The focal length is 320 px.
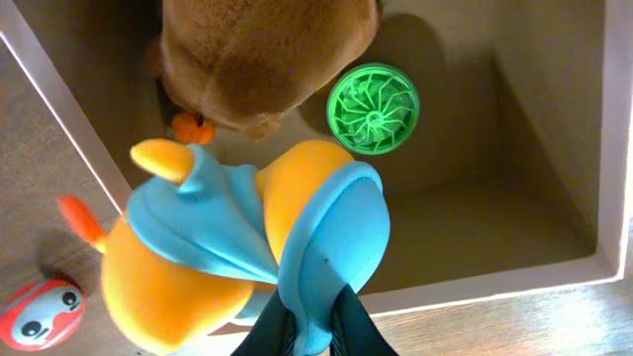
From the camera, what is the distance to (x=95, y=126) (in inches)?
5.22

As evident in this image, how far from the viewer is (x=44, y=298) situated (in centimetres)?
27.4

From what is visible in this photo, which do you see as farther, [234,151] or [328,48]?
[234,151]

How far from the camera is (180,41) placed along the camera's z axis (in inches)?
5.24

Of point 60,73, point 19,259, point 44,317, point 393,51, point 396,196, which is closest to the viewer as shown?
point 60,73

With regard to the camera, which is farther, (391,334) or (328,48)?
(391,334)

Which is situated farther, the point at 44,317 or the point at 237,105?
the point at 44,317

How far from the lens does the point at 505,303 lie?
10.42 inches

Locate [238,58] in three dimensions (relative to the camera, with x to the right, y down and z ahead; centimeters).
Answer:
(-3.3, -5.0, 13.3)

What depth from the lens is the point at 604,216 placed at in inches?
4.60

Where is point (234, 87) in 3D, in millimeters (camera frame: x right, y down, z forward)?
(-36, -40, 142)

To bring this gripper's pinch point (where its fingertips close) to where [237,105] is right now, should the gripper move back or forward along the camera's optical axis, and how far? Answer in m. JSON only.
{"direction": "forward", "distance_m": 0.053}

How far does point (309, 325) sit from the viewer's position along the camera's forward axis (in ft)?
0.244

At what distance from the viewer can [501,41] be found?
0.565 feet

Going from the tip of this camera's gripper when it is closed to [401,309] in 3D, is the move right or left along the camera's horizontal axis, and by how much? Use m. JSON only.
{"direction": "right", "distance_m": 0.038}

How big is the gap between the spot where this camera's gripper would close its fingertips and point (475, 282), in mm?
83

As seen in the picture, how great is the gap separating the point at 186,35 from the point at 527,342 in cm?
34.8

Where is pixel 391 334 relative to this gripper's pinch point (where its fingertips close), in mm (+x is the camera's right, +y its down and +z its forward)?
(69, 110, 198)

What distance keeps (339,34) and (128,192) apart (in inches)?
4.51

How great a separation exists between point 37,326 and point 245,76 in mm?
293

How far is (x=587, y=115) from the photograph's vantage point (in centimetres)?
11.0

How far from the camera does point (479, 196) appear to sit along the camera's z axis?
0.199 meters

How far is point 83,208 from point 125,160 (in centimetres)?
17.3

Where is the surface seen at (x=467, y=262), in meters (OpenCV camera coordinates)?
(0.070, 0.039, 0.150)

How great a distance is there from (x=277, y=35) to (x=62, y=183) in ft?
0.800

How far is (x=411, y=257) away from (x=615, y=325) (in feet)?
0.761

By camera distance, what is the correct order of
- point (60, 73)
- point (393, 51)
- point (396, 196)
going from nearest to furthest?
point (60, 73)
point (393, 51)
point (396, 196)
